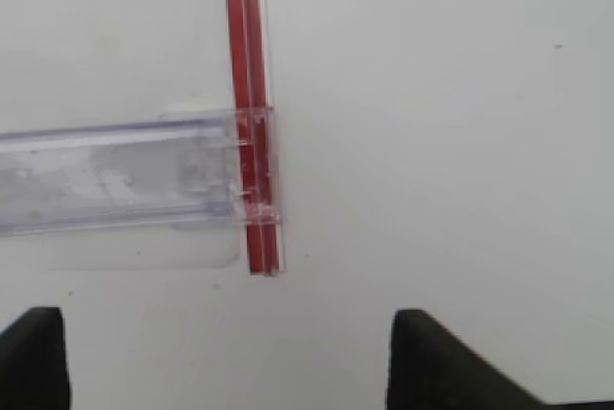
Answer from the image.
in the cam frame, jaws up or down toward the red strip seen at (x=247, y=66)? up
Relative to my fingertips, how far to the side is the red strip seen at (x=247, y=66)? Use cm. 0.7 to the right
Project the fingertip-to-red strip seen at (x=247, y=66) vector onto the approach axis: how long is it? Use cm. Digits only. 10.7
